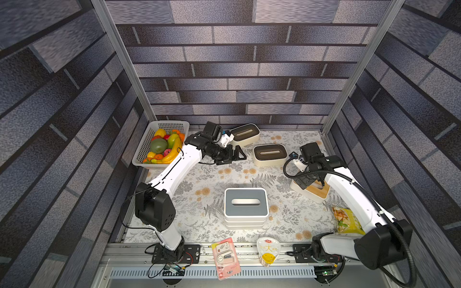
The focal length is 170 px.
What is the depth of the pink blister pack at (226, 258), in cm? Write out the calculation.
Actual size ≈ 9.7 cm
Edges: (215, 261), (238, 256)
Apparent size = √((238 − 215)² + (261 − 256)²) = 24 px
Depth = focal length × actual size ÷ apparent size = 170 × 9.7 ÷ 24 = 68.7 cm
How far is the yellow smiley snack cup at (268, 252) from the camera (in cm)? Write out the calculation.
Actual size ≈ 8.3 cm
Edges: (257, 252), (279, 252)
Apparent size = 279 − 257 = 22 px
Depth = focal length × actual size ÷ apparent size = 170 × 8.3 ÷ 22 = 64.1 cm
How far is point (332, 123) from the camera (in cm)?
119.5
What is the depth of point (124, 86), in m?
0.902
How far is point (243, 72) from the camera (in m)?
0.963
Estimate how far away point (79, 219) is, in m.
0.631
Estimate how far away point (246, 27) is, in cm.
79.7
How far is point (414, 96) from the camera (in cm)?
64.5
